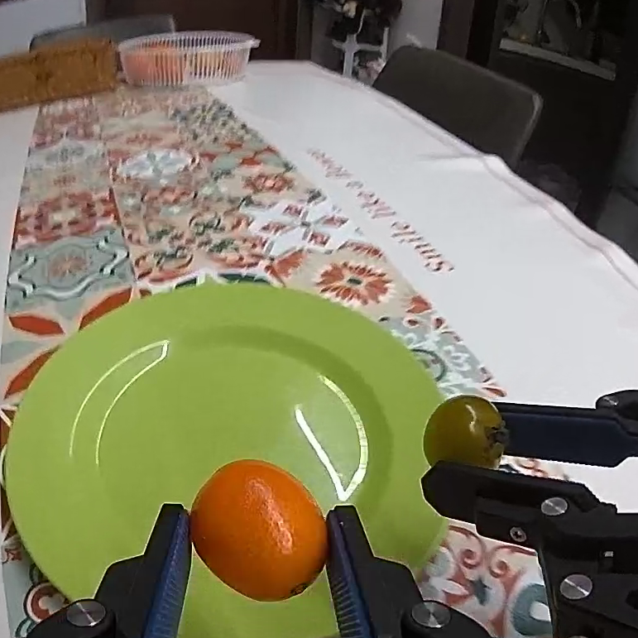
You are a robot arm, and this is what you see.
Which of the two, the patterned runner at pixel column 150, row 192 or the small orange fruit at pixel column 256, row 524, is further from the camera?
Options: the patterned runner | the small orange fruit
the patterned runner

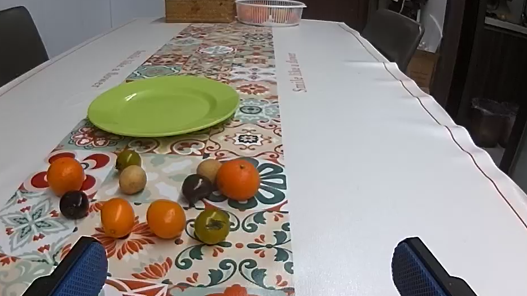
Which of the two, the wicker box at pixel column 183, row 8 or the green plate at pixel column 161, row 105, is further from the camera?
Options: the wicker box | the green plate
the wicker box

